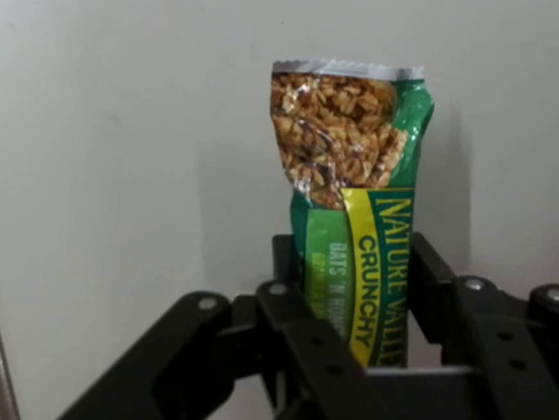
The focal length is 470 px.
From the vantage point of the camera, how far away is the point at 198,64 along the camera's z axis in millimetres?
192

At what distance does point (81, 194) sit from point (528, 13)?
7.82 inches

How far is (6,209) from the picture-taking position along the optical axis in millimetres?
201

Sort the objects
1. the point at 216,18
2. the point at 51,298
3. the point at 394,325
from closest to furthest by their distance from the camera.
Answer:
1. the point at 394,325
2. the point at 216,18
3. the point at 51,298

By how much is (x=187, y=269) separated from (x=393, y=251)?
10.1 centimetres

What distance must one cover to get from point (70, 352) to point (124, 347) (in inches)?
0.99

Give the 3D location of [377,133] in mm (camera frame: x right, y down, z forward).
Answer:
(29, -22, 140)

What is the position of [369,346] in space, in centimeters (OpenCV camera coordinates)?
(2.8, 4.2, 14.7)

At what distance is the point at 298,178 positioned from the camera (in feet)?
0.475

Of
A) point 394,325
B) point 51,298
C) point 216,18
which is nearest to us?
point 394,325

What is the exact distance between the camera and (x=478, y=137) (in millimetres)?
203

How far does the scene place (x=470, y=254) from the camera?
21.3cm

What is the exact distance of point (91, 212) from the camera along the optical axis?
0.203 metres

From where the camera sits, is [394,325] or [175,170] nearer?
[394,325]

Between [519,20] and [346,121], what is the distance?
0.350 ft

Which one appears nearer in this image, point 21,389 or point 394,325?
point 394,325

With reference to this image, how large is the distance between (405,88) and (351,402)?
95 mm

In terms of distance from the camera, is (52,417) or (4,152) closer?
(4,152)

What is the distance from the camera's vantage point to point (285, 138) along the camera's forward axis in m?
0.145

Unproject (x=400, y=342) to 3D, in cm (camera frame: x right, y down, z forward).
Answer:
(3.8, 4.2, 15.1)

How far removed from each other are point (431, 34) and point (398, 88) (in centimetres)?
7.0

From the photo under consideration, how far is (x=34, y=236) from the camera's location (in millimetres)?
204

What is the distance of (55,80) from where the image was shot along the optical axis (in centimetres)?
19.1
